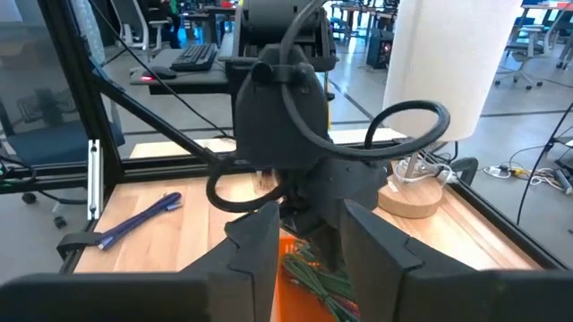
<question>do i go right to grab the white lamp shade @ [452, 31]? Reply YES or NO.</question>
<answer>YES</answer>
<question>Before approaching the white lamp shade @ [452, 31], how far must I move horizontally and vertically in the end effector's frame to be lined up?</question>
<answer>Aligning the claw with the white lamp shade @ [452, 31] in the gripper frame takes 21.5 cm right and 8.5 cm up.</answer>
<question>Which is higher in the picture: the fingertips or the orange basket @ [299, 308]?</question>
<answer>In the picture, the fingertips appear higher than the orange basket @ [299, 308].</answer>
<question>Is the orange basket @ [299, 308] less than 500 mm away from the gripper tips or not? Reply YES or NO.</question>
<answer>YES</answer>
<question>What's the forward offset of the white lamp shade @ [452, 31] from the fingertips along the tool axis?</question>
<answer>The white lamp shade @ [452, 31] lies ahead of the gripper tips, along the gripper axis, by 32.9 cm.</answer>
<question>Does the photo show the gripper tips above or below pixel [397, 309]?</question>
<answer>In the photo, the gripper tips are above pixel [397, 309].</answer>
